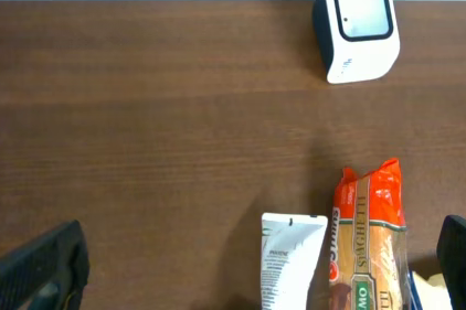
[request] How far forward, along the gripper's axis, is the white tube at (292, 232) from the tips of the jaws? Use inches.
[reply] Something like 7.7 inches.
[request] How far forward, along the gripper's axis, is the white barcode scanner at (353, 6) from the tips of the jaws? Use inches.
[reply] Something like 15.4 inches.
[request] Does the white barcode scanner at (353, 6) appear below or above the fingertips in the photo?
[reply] In the photo, the white barcode scanner at (353, 6) is above the fingertips.
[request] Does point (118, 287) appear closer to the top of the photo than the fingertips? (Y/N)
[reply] N.
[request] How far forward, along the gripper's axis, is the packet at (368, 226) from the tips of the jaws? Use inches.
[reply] Something like 7.8 inches.
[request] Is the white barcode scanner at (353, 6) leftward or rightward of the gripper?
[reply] Right!
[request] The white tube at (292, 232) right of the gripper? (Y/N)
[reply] Y.
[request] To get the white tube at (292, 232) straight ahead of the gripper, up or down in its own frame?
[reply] It's down.
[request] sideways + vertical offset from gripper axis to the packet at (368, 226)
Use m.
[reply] You'd move 0.101 meters right and 0.185 meters down.
